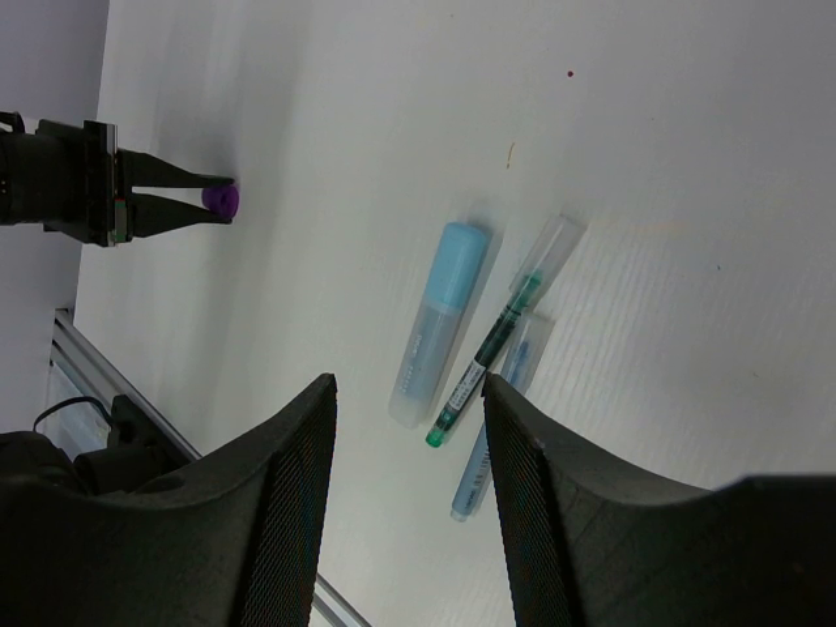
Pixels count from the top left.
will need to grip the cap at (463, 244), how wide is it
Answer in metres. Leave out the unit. 0.024
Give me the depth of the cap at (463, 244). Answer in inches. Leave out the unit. 10.1
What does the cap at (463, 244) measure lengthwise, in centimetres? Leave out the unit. 4.3
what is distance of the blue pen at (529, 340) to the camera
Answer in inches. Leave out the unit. 10.0
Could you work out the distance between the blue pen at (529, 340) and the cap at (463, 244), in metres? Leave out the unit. 0.058
